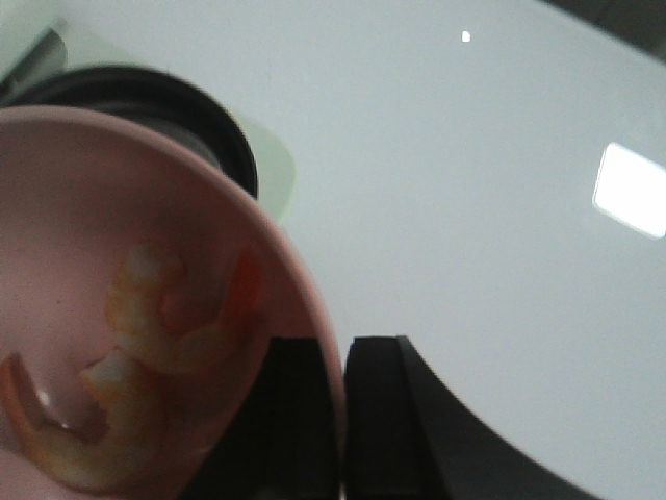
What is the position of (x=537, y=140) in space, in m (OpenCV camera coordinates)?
(0.208, -0.098, 0.518)

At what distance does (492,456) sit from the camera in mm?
71

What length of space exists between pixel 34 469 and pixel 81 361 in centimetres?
3.2

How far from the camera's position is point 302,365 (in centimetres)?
9.9

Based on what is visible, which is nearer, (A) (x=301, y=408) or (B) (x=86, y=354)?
(A) (x=301, y=408)

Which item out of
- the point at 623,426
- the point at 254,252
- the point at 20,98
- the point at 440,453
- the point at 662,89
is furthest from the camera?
the point at 662,89

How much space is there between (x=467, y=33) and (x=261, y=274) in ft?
1.671

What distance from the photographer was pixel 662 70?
60.7 cm

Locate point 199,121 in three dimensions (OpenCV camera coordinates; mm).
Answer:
(-89, -79, 349)

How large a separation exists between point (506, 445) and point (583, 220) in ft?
1.531

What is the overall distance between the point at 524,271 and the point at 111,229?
38.0 cm

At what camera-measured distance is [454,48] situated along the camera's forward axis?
546mm

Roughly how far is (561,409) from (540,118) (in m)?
0.290

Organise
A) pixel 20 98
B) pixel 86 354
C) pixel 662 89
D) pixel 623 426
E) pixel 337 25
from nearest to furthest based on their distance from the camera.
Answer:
pixel 86 354 < pixel 20 98 < pixel 623 426 < pixel 337 25 < pixel 662 89

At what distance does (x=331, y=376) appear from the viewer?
9.4 centimetres

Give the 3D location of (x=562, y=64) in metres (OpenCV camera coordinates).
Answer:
(0.257, -0.192, 0.571)

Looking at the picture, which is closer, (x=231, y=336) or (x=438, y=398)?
(x=438, y=398)

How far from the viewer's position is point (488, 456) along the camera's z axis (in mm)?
71

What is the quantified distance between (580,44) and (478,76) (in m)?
0.153

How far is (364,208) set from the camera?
1.442ft

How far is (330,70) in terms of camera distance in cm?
49.6

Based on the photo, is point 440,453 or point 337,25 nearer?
point 440,453

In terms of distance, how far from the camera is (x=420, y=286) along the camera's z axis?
420 millimetres
